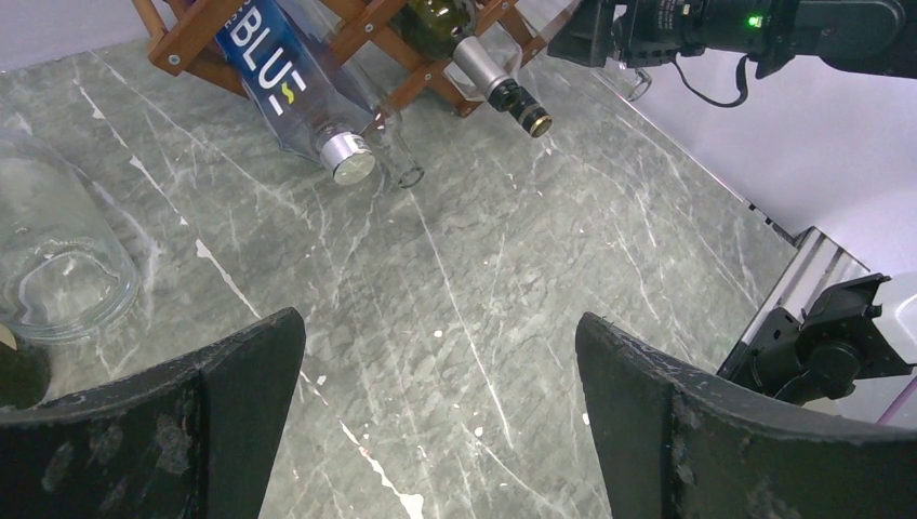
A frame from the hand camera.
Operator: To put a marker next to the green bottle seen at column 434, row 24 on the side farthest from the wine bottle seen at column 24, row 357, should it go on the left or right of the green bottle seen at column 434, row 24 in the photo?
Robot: Right.
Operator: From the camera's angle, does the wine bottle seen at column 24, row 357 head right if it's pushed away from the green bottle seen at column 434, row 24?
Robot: No.
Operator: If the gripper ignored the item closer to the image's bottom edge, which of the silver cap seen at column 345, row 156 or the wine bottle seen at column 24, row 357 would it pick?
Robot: The silver cap.
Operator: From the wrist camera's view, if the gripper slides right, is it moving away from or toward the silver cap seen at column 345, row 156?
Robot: Away from.
